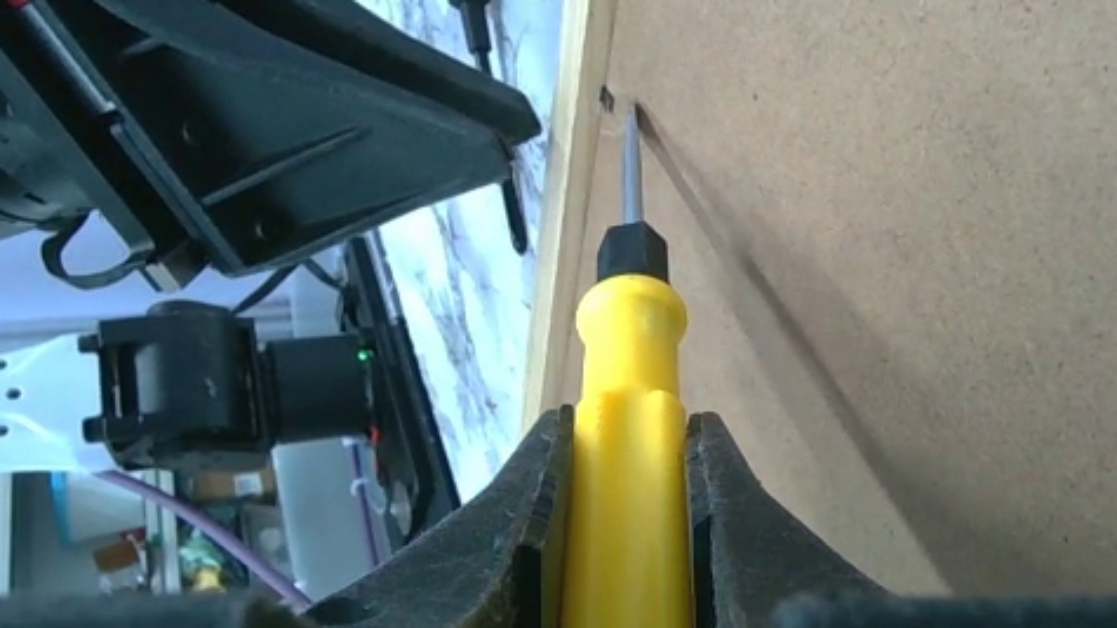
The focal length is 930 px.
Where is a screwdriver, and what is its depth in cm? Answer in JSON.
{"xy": [629, 582], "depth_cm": 10.7}
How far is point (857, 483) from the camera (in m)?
0.153
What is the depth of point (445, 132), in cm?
22.5
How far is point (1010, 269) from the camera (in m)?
0.119
